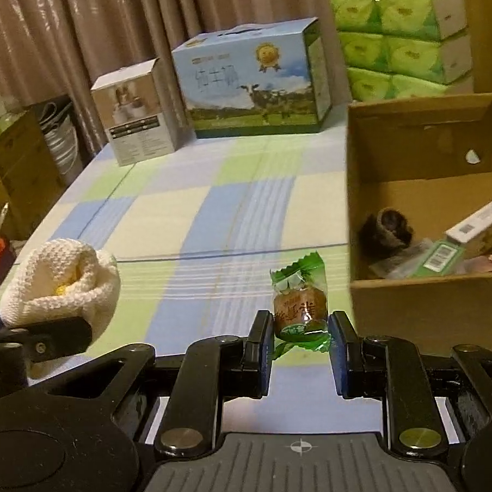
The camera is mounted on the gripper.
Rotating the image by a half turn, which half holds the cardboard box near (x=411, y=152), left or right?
left
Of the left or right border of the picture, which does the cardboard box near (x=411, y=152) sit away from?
left
